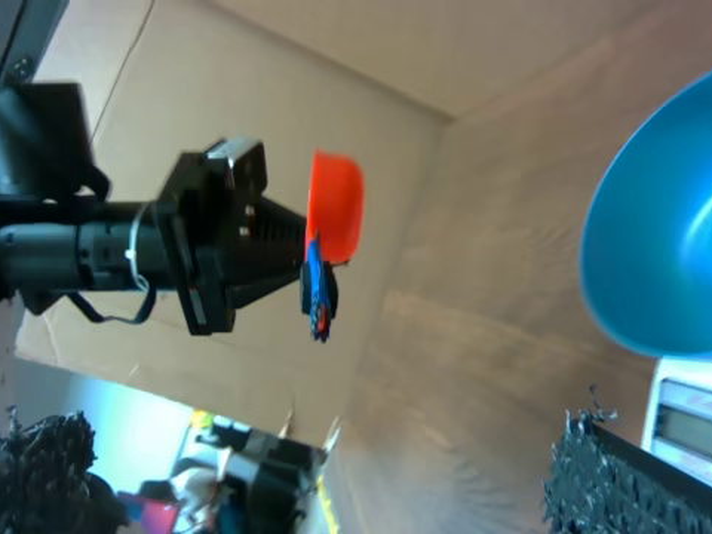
Seen from the camera, the orange scoop at (x=335, y=195) lies at a depth of 24.8 centimeters.
From the end effector fingertips to the blue bowl at (x=694, y=227) it is 33.8 centimeters.
Aiming the tool tip at the orange scoop at (x=335, y=195) without moving forward requires 0.4 centimeters right and 0.1 centimeters up.
